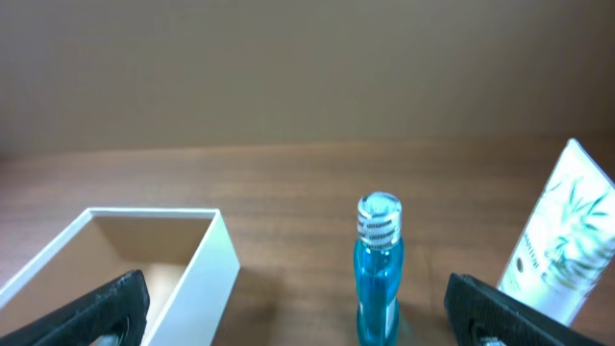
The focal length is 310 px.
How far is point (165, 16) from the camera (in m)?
0.554
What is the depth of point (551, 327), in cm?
6.2
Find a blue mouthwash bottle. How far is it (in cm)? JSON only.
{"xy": [379, 246], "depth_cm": 22.6}
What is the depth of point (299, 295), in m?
0.370
